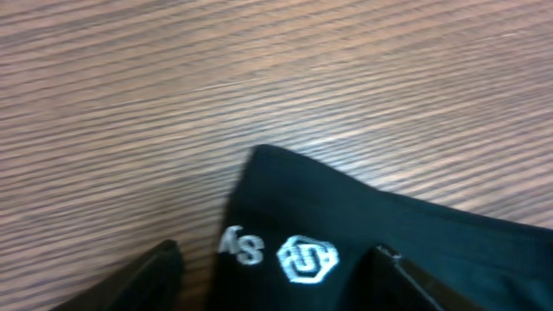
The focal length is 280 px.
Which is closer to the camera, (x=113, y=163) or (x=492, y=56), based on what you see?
(x=113, y=163)

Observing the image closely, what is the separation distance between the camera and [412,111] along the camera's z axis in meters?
0.134

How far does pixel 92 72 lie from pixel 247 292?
0.384 ft

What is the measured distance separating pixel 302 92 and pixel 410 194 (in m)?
0.066

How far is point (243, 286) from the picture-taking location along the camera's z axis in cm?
9.5

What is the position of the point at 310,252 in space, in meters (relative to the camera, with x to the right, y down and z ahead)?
(0.011, 0.033, 0.097)

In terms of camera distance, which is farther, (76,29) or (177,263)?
(76,29)

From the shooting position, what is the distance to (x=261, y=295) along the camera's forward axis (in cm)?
9.5

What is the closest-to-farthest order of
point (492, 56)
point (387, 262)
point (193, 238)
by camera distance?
1. point (387, 262)
2. point (193, 238)
3. point (492, 56)

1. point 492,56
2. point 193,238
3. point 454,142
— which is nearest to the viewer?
point 193,238

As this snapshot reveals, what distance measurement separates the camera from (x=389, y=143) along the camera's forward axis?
0.127 meters

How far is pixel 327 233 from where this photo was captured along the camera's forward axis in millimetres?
101

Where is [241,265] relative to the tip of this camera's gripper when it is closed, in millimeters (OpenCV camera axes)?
(-11, 4, 0)

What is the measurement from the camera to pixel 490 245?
10.8 cm

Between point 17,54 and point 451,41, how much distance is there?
216 millimetres

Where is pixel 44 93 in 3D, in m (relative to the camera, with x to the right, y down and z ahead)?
(-0.102, -0.027, 0.121)

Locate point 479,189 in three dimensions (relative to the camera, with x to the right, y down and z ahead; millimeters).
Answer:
(90, 15, 123)

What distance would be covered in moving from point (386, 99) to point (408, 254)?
0.234 feet

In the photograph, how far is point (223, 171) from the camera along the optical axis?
0.116 metres

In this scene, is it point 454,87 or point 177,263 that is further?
point 454,87

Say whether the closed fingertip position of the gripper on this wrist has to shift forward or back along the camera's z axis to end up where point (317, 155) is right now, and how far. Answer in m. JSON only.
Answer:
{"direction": "forward", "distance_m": 0.027}

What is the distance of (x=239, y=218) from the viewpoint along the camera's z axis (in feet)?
0.334

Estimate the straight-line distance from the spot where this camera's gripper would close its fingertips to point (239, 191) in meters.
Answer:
0.029

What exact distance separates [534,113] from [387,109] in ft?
0.255

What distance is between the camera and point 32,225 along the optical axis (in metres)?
0.103

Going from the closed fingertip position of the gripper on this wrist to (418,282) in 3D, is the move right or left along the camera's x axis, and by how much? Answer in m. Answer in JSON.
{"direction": "right", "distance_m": 0.035}

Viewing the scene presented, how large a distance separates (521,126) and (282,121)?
0.390 feet
